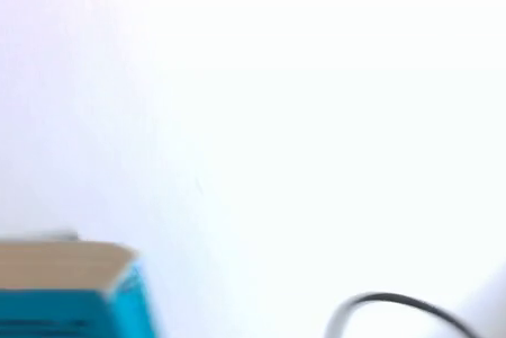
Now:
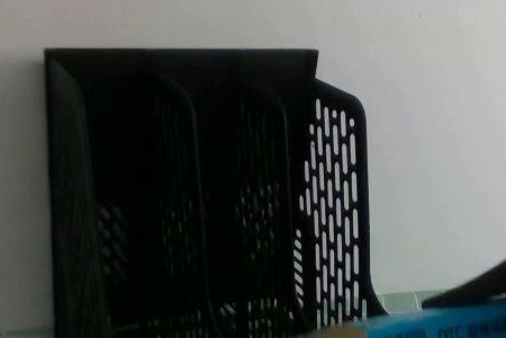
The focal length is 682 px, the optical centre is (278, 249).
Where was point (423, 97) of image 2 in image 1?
[196, 279]
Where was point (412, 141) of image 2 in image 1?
[184, 323]
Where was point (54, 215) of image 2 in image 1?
out of view
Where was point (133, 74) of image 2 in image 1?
out of view
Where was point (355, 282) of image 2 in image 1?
out of view
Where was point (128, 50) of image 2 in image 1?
out of view
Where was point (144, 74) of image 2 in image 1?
out of view
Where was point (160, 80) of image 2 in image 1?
out of view
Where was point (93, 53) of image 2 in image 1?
out of view
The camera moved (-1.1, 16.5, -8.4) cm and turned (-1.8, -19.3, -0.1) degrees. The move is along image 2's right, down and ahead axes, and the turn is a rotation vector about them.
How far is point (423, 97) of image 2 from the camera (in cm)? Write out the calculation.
Same point in image 1: (196, 279)
Lens distortion: small
Without the rotation = (196, 279) rotated by (1.8, 19.3, 0.1) degrees = (428, 258)
Parallax in y = 258 - 97 = 161 px
Pixels from centre = 258 - 249 = 9 px
Depth = (focal length × move down - pixels from centre × move ahead) / parallax = (682 × 16.5 - 9 × (-8.4)) / 161 = (11253 - (-75.6)) / 161 = 11328.6 / 161 = 70.4 cm
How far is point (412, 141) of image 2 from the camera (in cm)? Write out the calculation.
Same point in image 1: (184, 323)
Lens distortion: small
Without the rotation = (184, 323) rotated by (1.8, 19.3, 0.1) degrees = (416, 302)
Parallax in y = 302 - 141 = 161 px
Pixels from centre = 302 - 249 = 53 px
Depth = (focal length × move down - pixels from centre × move ahead) / parallax = (682 × 16.5 - 53 × (-8.4)) / 161 = (11253 - (-445.2)) / 161 = 11698.2 / 161 = 72.7 cm
